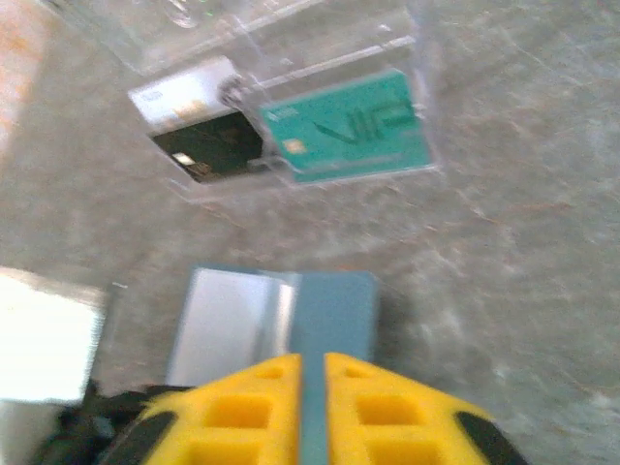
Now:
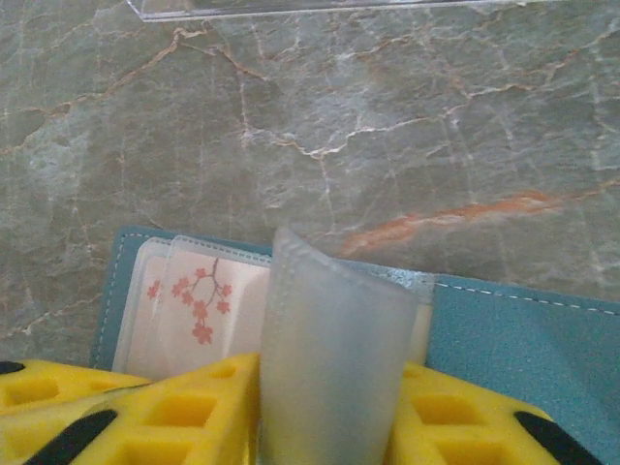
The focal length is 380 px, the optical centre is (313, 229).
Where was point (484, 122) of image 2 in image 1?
[325, 237]
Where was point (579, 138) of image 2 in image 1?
[358, 240]
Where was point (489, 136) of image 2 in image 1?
[327, 243]
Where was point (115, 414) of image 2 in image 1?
on the gripper
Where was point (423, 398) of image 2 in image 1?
on the gripper
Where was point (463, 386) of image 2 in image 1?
on the gripper
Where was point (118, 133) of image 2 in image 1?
[181, 259]
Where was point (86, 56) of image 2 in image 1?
[166, 223]
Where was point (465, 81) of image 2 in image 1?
[318, 220]
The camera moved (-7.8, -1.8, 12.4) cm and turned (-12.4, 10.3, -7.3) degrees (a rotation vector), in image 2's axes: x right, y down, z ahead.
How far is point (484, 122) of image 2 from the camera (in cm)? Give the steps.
Same point in image 1: (325, 237)
Lens distortion: small
Corrected for the turn = (325, 237) rotated by (12.4, -10.3, 7.3) degrees = (260, 150)
Shift in x = 260 - 484 = -224 px
Pixels from centre = 260 - 313 = -53 px
Depth = (focal length · move right - pixels from centre · move ahead) / shift = (380 · (-7.8) - (-53) · 12.4) / (-224) = (-2964 - (-657.2)) / (-224) = -2306.8 / (-224) = 10.3 cm
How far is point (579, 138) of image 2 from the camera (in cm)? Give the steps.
Same point in image 1: (358, 240)
Lens distortion: small
Corrected for the turn = (358, 240) rotated by (12.4, -10.3, 7.3) degrees = (293, 158)
Shift in x = 293 - 579 = -286 px
Pixels from centre = 293 - 313 = -20 px
Depth = (focal length · move right - pixels from centre · move ahead) / shift = (380 · (-7.8) - (-20) · 12.4) / (-286) = (-2964 - (-248)) / (-286) = -2716 / (-286) = 9.5 cm
